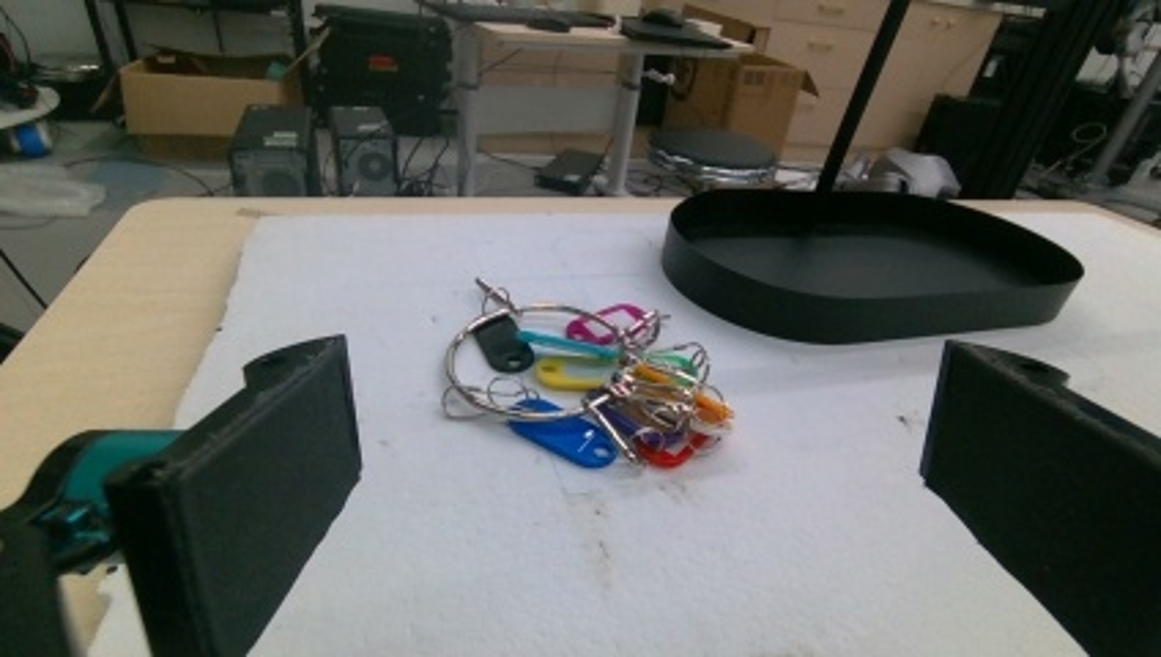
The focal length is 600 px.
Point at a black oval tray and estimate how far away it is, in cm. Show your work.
Location: (877, 258)
Edge pixels: (660, 263), (1082, 273)
Size in the image = sqrt((1082 - 660)^2 + (273 - 263)^2) = 422 px
Real size ≈ 28.6 cm
Depth = focal length * real size / size in the image = 600 * 28.6 / 422 = 40.7 cm
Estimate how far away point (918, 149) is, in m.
2.89
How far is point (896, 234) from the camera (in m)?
0.48
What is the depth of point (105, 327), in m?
0.30
